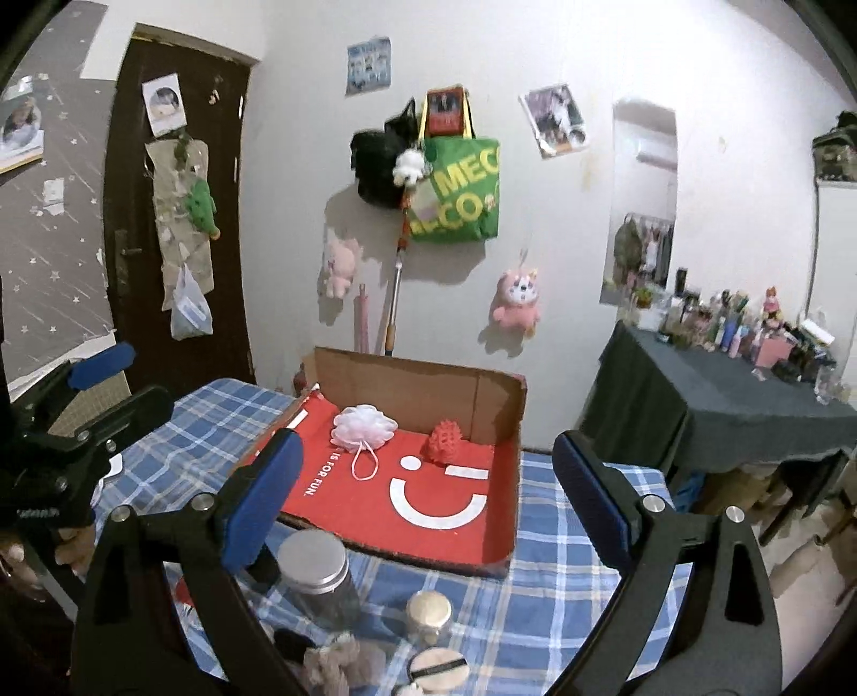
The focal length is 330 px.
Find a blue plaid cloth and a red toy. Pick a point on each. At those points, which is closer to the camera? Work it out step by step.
Blue plaid cloth: at (563, 595), depth ≈ 26.9 cm
Red toy: at (444, 440), depth ≈ 47.0 cm
Depths: 26.9 < 47.0
Closer: blue plaid cloth
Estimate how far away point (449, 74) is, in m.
1.016
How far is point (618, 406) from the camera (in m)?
1.030
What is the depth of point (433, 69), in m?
1.022
